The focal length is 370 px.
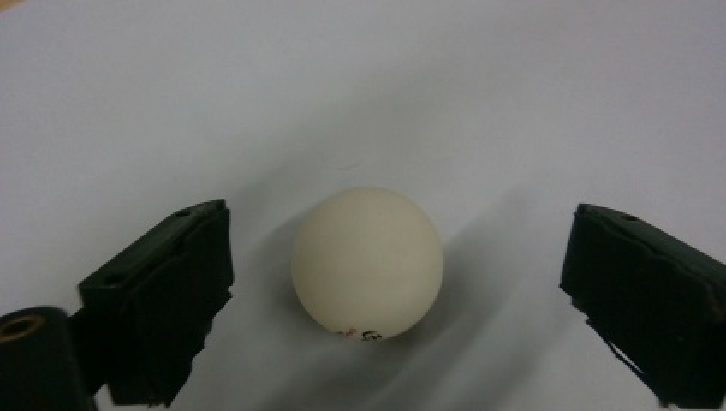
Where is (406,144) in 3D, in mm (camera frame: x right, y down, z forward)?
(16, -22, 135)

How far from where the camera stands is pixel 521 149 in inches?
5.38

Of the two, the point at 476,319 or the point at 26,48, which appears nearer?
the point at 476,319

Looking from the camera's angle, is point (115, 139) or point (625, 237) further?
point (115, 139)

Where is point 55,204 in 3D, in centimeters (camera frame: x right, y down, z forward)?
(-10.3, 0.0, 12.3)

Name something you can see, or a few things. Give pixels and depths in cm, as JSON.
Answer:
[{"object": "cream ball", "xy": [368, 261], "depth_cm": 8.4}]

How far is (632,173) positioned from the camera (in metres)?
0.14

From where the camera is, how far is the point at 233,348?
0.11 meters

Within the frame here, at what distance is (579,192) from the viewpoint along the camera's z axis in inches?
5.17

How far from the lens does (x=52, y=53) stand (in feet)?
0.47

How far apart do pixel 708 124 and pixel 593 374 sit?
110 mm

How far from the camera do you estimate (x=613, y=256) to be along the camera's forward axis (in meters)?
0.07

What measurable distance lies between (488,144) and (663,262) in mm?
80

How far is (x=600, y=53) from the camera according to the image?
0.505ft

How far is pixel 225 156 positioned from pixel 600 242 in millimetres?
115

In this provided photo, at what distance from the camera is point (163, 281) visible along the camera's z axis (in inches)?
2.59

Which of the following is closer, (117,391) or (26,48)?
(117,391)

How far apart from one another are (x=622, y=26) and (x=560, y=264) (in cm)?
11.4
